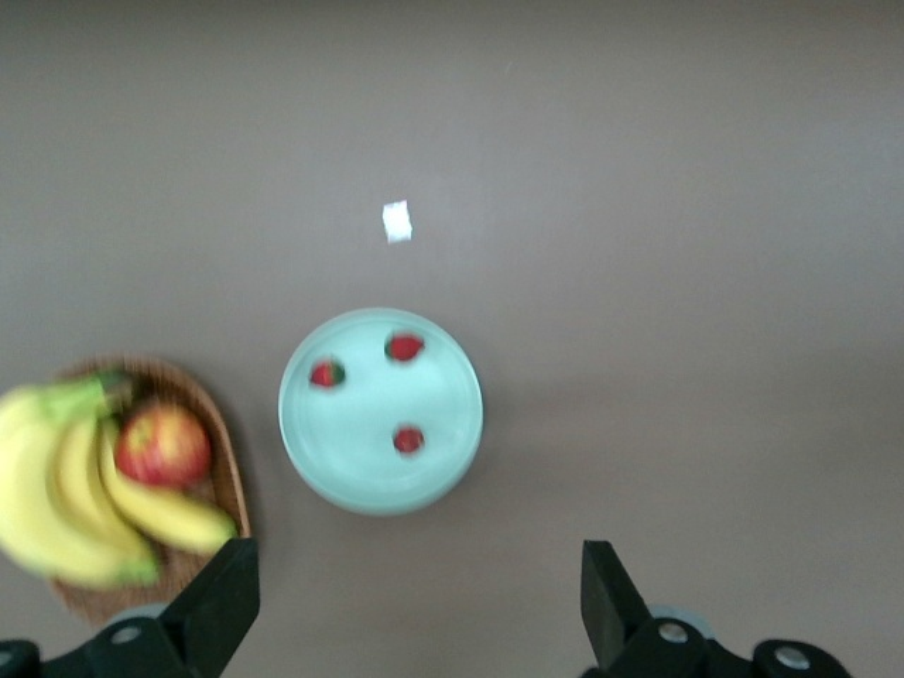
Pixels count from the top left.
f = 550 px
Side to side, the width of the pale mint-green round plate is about 19.7 centimeters.
